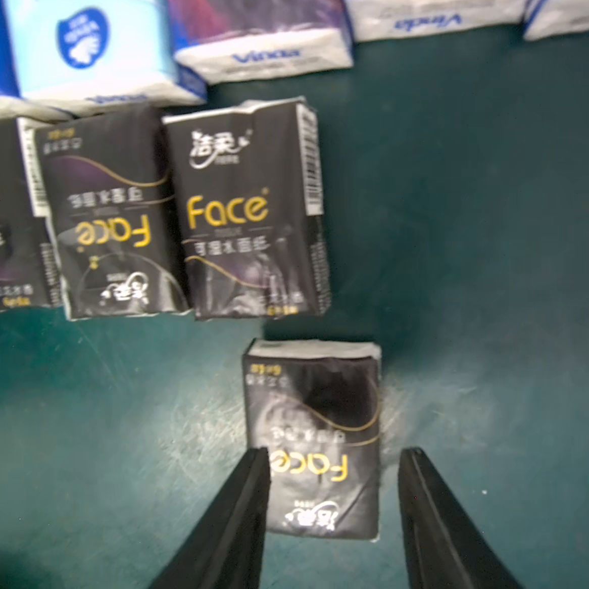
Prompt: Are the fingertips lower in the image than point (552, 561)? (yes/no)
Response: no

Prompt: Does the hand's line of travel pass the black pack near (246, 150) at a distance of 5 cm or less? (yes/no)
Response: no

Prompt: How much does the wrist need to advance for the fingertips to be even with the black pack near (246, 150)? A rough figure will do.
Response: 0.05 m

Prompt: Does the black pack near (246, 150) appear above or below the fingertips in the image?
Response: above

